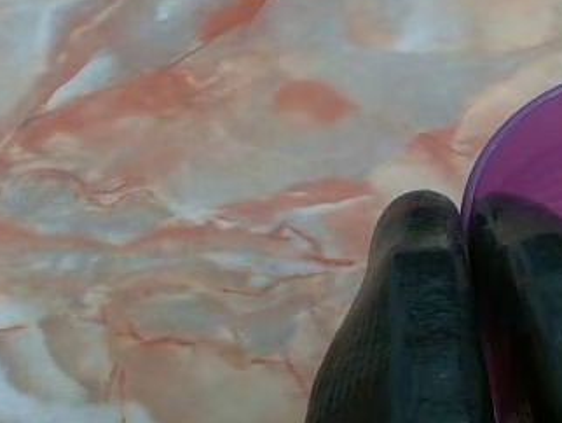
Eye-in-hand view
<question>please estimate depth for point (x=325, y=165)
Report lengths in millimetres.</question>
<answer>210</answer>
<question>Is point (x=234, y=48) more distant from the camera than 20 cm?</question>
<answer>yes</answer>
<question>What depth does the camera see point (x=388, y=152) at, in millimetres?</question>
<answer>209</answer>
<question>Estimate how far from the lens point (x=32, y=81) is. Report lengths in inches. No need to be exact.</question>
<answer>10</answer>
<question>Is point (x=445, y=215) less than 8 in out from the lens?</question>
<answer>yes</answer>
